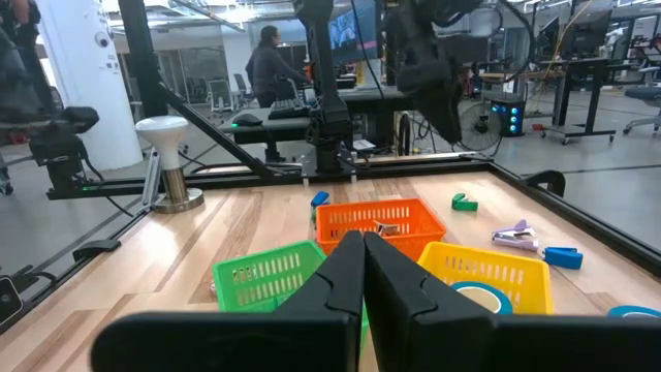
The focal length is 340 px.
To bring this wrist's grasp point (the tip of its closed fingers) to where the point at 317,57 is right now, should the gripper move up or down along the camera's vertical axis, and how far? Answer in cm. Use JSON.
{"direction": "up", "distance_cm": 28.6}

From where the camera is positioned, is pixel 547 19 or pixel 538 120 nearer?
pixel 547 19

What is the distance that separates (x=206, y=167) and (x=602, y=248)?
32.63 inches

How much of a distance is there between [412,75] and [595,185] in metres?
2.740

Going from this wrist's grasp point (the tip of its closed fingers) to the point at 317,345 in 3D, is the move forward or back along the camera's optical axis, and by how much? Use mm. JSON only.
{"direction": "back", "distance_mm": 74}

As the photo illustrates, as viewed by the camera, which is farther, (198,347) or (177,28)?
(177,28)

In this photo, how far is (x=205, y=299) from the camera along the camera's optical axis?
15.31 inches

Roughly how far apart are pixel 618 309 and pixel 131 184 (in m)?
0.861

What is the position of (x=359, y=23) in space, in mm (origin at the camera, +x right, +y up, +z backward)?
(85, 493, -1000)

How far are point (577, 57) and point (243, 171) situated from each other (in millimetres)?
4038

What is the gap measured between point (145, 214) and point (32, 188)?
370.3cm

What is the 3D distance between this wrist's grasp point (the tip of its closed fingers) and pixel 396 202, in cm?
38.3

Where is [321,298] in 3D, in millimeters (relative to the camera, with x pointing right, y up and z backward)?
(-2, -21, -63)

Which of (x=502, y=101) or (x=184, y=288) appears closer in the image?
(x=184, y=288)

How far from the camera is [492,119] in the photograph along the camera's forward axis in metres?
3.411

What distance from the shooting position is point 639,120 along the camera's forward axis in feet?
12.614

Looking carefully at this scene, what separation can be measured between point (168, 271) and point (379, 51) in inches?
32.06

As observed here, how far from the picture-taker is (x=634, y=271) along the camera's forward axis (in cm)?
38.6

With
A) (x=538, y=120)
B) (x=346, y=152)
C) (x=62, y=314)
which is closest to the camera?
(x=62, y=314)

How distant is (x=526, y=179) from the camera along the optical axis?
2.047ft

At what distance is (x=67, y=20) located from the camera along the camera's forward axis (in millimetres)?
2852

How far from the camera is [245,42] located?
13.259 feet

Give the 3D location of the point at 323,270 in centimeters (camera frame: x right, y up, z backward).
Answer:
(-0.2, -1.9, -7.6)

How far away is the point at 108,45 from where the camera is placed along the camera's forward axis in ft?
10.024

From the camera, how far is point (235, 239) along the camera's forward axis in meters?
0.528

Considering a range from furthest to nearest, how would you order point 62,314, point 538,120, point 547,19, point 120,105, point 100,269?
point 538,120 > point 547,19 > point 120,105 > point 100,269 > point 62,314

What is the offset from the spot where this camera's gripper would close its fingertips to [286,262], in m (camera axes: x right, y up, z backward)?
(-0.061, -0.066, -0.271)
